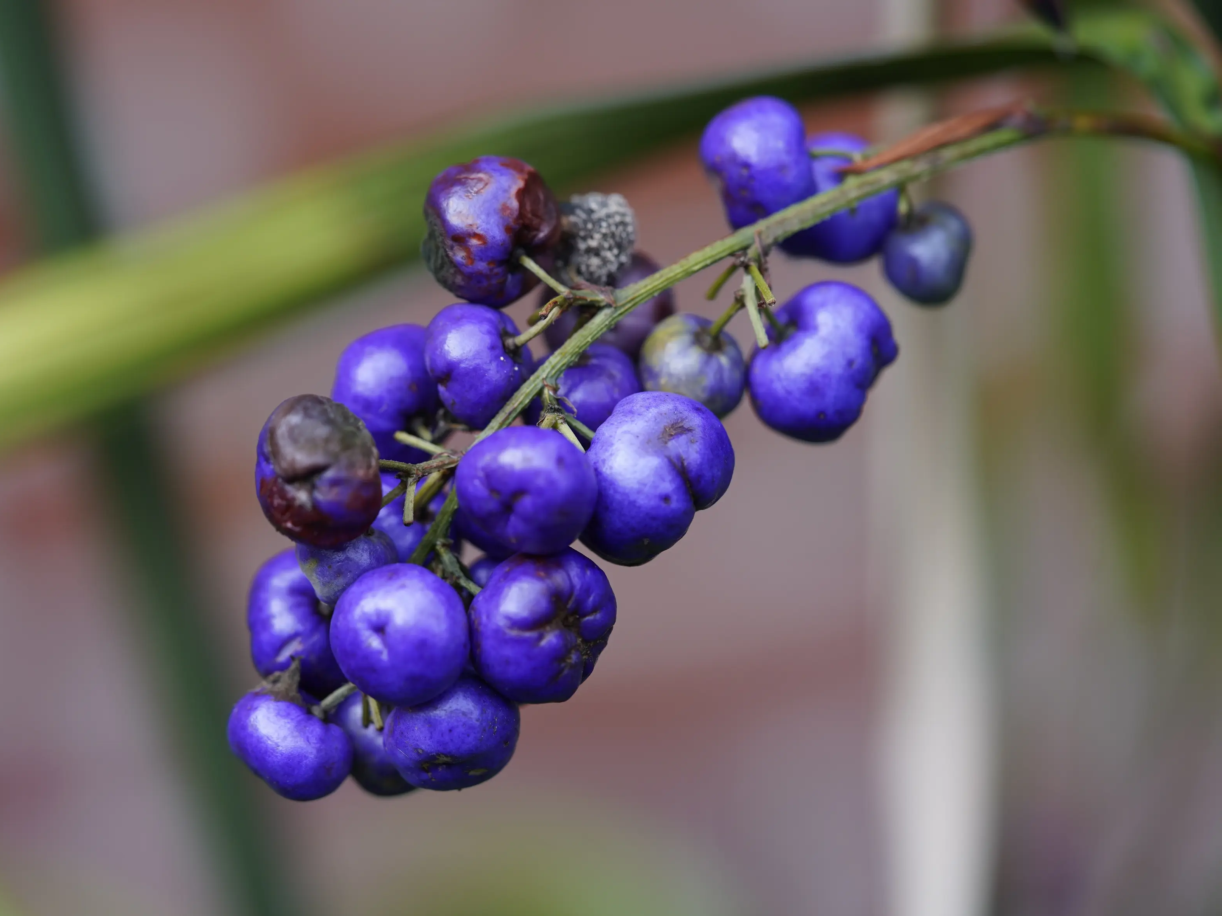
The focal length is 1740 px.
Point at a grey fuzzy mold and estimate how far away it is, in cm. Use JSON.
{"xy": [596, 237], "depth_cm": 11.6}
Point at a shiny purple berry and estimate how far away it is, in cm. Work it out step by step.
Position in the image: (654, 474)
Endpoints: (609, 559), (694, 400)
Apparent size = √((694 − 609)² + (559 − 400)²) = 180 px
True size ≈ 1.1 cm
Distance from the camera = focal length × true size ÷ apparent size = 1740 × 1.1 ÷ 180 = 10.6 cm
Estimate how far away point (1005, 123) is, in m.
0.122
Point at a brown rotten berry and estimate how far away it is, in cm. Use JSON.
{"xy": [318, 471], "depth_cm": 10.1}
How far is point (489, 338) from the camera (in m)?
0.109
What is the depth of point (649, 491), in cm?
10.4
